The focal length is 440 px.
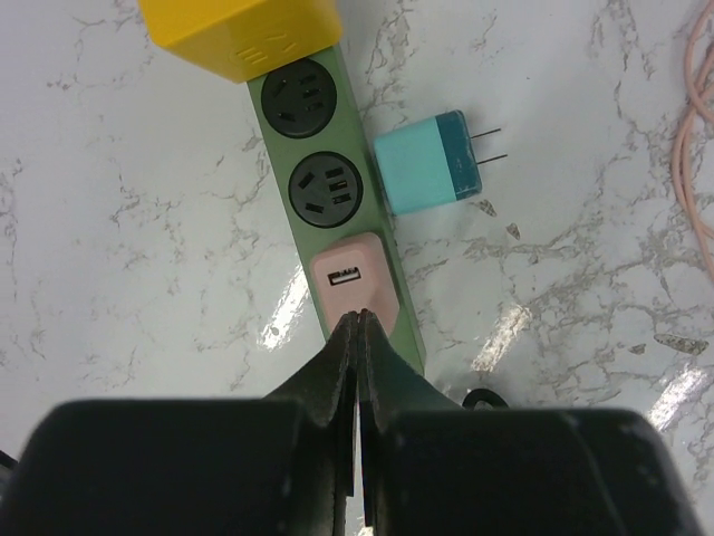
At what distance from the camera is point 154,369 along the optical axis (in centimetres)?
27.7

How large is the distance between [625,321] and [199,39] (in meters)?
0.238

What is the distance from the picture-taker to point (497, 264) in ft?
0.772

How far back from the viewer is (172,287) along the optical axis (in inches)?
10.45

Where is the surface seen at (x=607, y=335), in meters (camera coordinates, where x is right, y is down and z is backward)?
(0.131, 0.035, -0.233)

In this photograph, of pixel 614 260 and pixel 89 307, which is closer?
pixel 614 260

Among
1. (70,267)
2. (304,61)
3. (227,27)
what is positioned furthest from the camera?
(70,267)

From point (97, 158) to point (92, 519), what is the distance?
0.923ft

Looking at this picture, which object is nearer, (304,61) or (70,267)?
(304,61)

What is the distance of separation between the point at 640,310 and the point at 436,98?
15.5cm

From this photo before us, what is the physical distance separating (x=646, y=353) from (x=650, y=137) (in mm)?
112

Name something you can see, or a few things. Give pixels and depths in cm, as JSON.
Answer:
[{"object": "green power strip", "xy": [327, 190], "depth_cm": 21.1}]

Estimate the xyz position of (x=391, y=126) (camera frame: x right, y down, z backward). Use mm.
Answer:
(15, -76, -231)

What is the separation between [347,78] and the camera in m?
0.221

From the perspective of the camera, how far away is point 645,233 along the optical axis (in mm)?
222

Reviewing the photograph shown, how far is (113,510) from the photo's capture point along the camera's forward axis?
0.097ft

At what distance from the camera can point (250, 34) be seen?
16.1 cm

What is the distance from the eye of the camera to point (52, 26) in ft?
0.816
